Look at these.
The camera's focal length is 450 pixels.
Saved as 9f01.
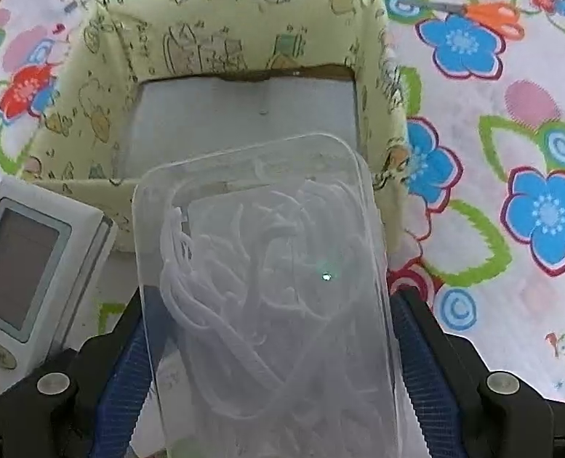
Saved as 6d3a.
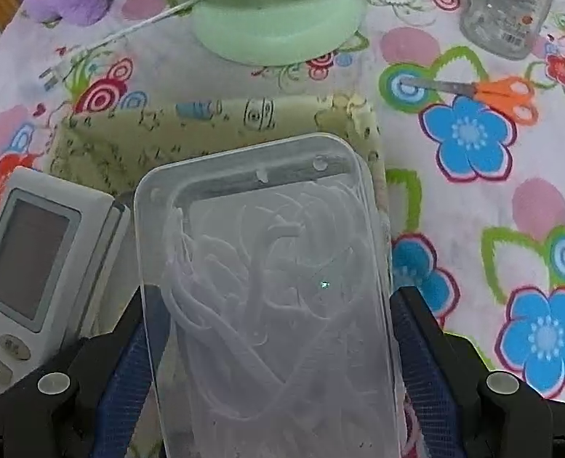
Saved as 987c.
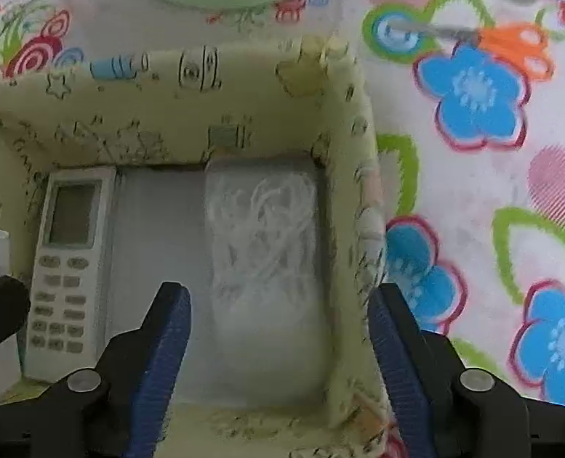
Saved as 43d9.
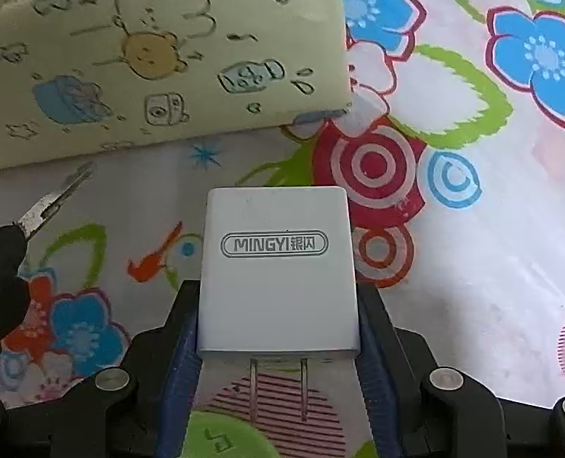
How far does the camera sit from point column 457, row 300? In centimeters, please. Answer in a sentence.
The camera depth at point column 457, row 300 is 17 centimetres.
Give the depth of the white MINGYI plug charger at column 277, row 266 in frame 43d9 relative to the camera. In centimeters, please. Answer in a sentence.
By my estimate, the white MINGYI plug charger at column 277, row 266 in frame 43d9 is 11 centimetres from the camera.
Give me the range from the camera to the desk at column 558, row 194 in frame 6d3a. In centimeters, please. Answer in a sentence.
The camera's distance to the desk at column 558, row 194 in frame 6d3a comes out to 31 centimetres.
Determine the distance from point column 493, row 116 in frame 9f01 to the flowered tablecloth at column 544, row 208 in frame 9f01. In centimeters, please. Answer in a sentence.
As the crow flies, point column 493, row 116 in frame 9f01 to the flowered tablecloth at column 544, row 208 in frame 9f01 is 9 centimetres.
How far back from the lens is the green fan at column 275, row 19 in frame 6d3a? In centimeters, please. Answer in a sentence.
By my estimate, the green fan at column 275, row 19 in frame 6d3a is 38 centimetres from the camera.
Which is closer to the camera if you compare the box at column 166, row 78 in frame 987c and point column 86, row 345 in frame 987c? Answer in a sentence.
Of the box at column 166, row 78 in frame 987c and point column 86, row 345 in frame 987c, nearest the camera position is the box at column 166, row 78 in frame 987c.
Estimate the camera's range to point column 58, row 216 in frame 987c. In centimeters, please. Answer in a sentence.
The depth of point column 58, row 216 in frame 987c is 23 centimetres.
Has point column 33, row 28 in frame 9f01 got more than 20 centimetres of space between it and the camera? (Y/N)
Y.
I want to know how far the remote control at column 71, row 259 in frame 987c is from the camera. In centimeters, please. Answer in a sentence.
The remote control at column 71, row 259 in frame 987c sits 22 centimetres from the camera.
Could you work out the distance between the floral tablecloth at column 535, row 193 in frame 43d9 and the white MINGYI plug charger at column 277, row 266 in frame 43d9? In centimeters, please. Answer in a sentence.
The vector from the floral tablecloth at column 535, row 193 in frame 43d9 to the white MINGYI plug charger at column 277, row 266 in frame 43d9 has a length of 14 centimetres.
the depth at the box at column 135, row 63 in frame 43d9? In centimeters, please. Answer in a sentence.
The box at column 135, row 63 in frame 43d9 has a depth from the camera of 14 centimetres.
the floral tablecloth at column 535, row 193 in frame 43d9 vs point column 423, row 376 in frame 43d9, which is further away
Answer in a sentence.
Of the floral tablecloth at column 535, row 193 in frame 43d9 and point column 423, row 376 in frame 43d9, the one with the larger depth is the floral tablecloth at column 535, row 193 in frame 43d9.
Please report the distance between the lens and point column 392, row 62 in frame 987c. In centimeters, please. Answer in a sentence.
Measured from the camera, point column 392, row 62 in frame 987c is 28 centimetres away.
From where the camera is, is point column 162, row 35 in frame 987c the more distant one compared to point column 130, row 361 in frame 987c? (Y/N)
Y.
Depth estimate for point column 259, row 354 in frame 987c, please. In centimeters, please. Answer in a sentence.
Relative to the camera, point column 259, row 354 in frame 987c sits at a depth of 21 centimetres.
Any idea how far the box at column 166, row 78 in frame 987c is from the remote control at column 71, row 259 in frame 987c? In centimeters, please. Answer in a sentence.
The real-world distance between the box at column 166, row 78 in frame 987c and the remote control at column 71, row 259 in frame 987c is approximately 11 centimetres.
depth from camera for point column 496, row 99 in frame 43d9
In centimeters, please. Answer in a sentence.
Point column 496, row 99 in frame 43d9 sits 20 centimetres from the camera.
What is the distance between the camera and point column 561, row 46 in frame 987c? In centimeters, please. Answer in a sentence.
Point column 561, row 46 in frame 987c has a depth from the camera of 28 centimetres.
